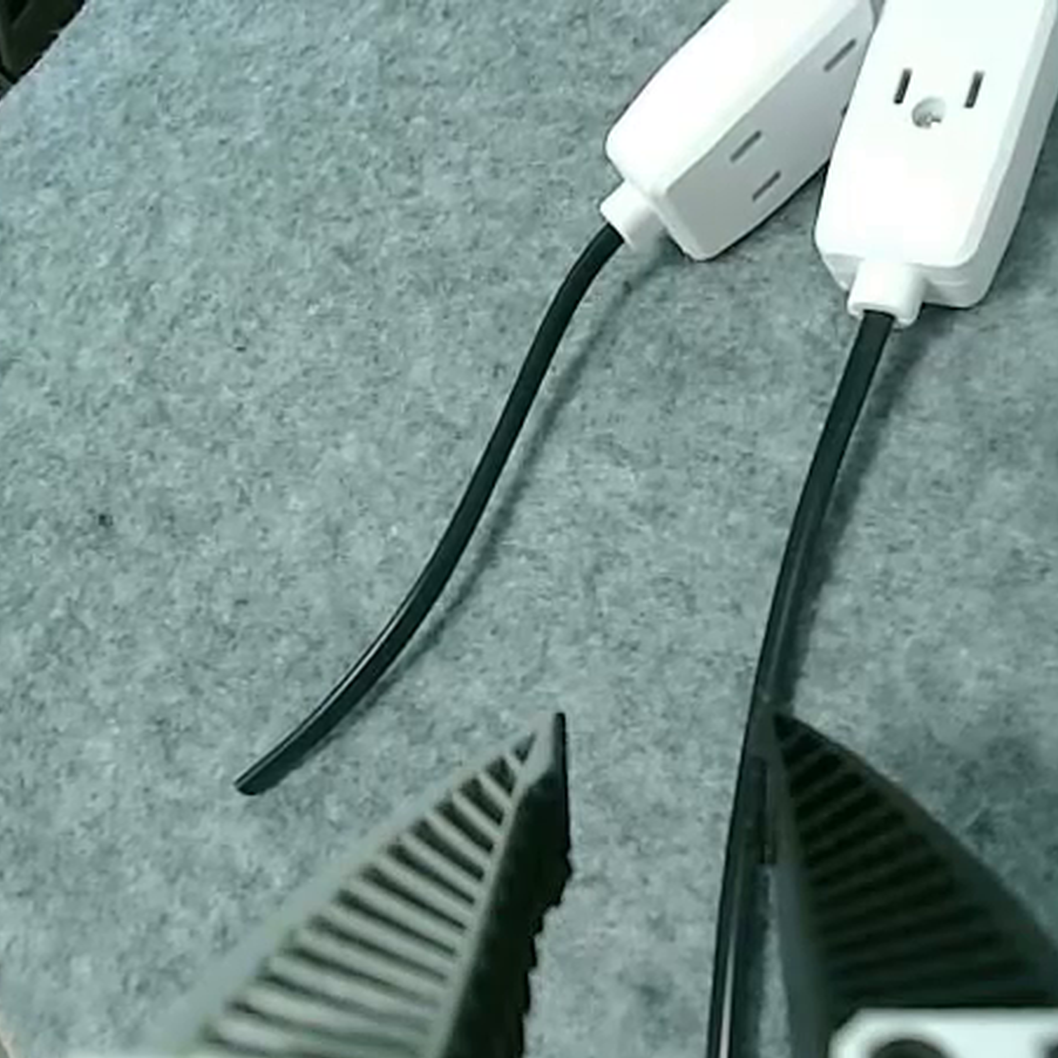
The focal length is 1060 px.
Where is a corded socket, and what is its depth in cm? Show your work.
Pixel: (728, 130)
Endpoints: (678, 51), (806, 178)
Apparent size = √((806 − 678)² + (178 − 51)²) = 180 px
Actual size ≈ 3.2 cm
Depth = focal length × actual size / apparent size = 1060 × 3.2 / 180 = 18.8 cm
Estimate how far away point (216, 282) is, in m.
0.26
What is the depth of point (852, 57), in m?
0.18
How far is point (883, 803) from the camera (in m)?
0.11
